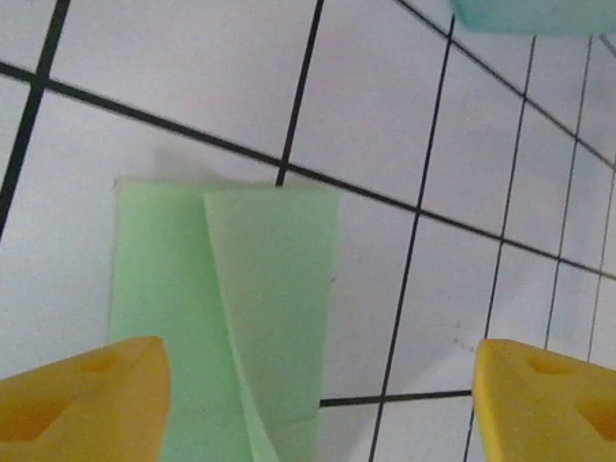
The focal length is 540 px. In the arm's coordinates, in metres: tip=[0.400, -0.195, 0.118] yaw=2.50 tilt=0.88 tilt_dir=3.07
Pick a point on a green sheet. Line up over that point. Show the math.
Green sheet: at (224, 267)
Going straight down, the gripper lands at: (74, 267)
Error right in the image ≈ 0.057 m
Error up in the image ≈ -0.008 m
Image right, in the arm's axes = (cos(yaw), sin(yaw)) = (cos(2.50), sin(2.50)) = (-0.801, 0.598)
Image up, in the arm's axes = (-sin(yaw), cos(yaw)) = (-0.598, -0.801)
Move = error right * image right + error up * image up = 0.057 * (-0.801, 0.598) + (-0.008) * (-0.598, -0.801) = (-0.041, 0.040) m
Target = tip + move = (0.400, -0.195) + (-0.041, 0.040) = (0.359, -0.155) m
Length of the move = sqrt((-0.041)^2 + 0.040^2) = 0.057 m
Lined up before moving (within 0.02 m)? 0.057 >= 0.02, so no
